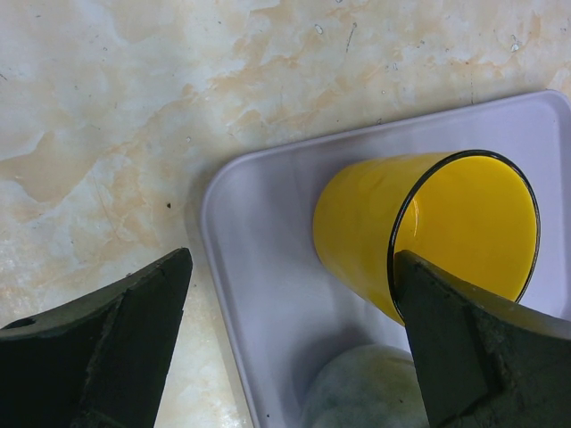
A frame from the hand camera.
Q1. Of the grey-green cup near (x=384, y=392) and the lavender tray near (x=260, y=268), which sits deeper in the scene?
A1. The lavender tray.

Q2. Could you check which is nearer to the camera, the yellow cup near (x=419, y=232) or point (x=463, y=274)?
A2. Point (x=463, y=274).

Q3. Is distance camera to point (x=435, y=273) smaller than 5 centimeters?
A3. No.

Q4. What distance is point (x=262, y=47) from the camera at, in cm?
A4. 19.6 centimeters.

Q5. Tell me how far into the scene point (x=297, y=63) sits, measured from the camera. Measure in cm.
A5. 20.4 centimeters.

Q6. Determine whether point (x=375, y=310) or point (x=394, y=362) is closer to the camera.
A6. Point (x=394, y=362).

